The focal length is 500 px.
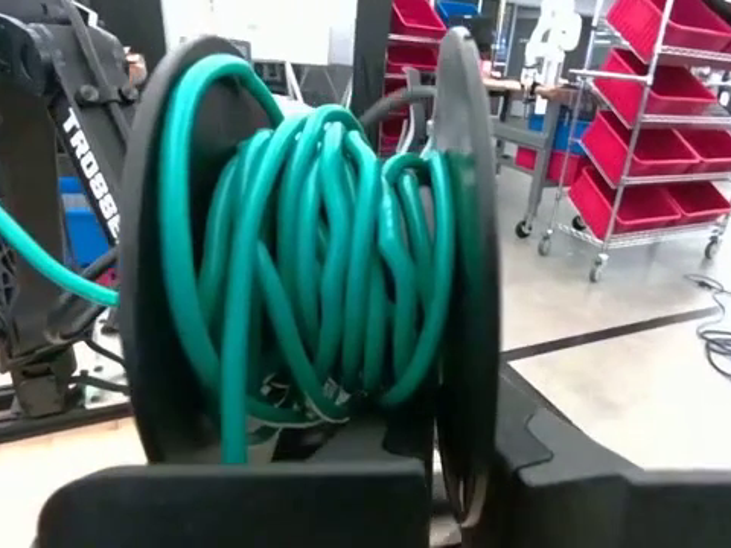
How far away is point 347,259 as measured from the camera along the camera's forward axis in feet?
0.27

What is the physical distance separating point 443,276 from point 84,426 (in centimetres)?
56.0

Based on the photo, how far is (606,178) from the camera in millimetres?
2686

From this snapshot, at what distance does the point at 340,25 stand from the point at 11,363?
469.7cm

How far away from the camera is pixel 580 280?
9.153 ft

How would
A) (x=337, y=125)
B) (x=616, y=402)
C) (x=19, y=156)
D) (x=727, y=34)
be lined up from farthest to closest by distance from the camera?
1. (x=727, y=34)
2. (x=616, y=402)
3. (x=19, y=156)
4. (x=337, y=125)

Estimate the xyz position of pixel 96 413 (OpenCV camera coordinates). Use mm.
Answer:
(-279, 145, 524)

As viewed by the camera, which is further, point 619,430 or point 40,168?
point 619,430

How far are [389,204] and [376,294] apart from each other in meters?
0.01

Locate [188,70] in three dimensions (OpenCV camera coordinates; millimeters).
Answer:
(-30, -34, 84)

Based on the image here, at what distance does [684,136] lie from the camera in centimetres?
283.3

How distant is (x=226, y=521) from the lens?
0.118ft

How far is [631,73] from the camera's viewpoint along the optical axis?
243.8 centimetres

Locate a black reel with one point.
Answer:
(471, 274)

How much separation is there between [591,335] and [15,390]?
2.25 meters

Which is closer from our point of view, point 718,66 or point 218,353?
point 218,353

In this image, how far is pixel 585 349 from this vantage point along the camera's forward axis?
2131 millimetres

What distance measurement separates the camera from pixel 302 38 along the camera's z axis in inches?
173.48
